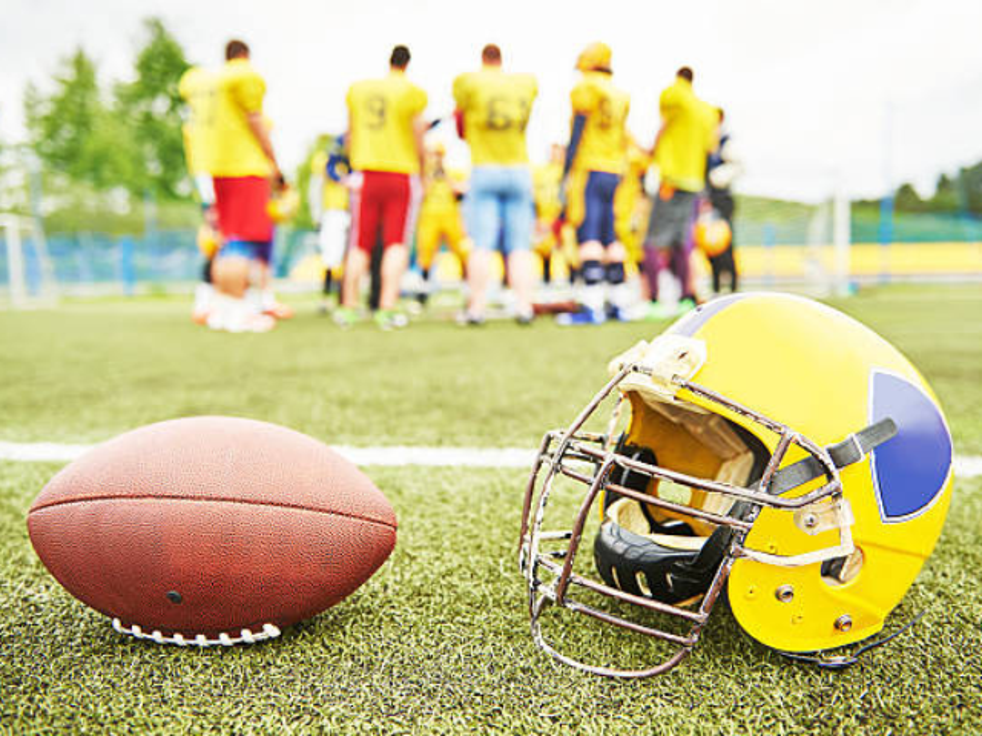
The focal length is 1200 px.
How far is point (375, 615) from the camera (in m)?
0.953
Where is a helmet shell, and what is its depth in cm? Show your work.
Location: (826, 411)
Endpoints: (789, 295), (863, 638)
Span in pixels = √((863 - 789)² + (638 - 295)²) = 351 px
Physical span ≈ 25.7 cm
Depth = focal length · physical span / span in pixels = 1200 · 25.7 / 351 = 87.9 cm
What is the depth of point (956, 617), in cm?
95.1
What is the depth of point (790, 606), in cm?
87.6
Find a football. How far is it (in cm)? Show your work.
Location: (212, 531)
Endpoints: (31, 531), (393, 528)
Span in pixels = √((393 - 31)² + (531 - 528)²) = 362 px
Physical span ≈ 26.7 cm
Depth = focal length · physical span / span in pixels = 1200 · 26.7 / 362 = 88.5 cm
